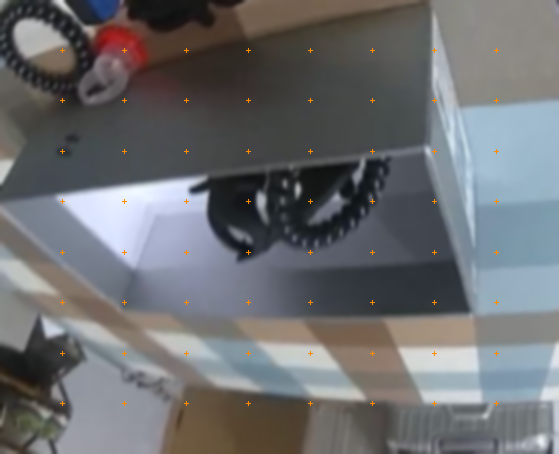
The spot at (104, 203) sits 257 millimeters from the camera.
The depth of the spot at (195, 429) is 2348 millimeters.
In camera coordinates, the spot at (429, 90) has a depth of 123 millimeters.
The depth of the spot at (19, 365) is 1552 millimeters.
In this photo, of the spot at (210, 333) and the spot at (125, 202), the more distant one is the spot at (210, 333).
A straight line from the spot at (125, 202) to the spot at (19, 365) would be 1599 millimeters long.
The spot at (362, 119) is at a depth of 126 millimeters.
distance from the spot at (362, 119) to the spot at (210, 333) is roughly 366 millimeters
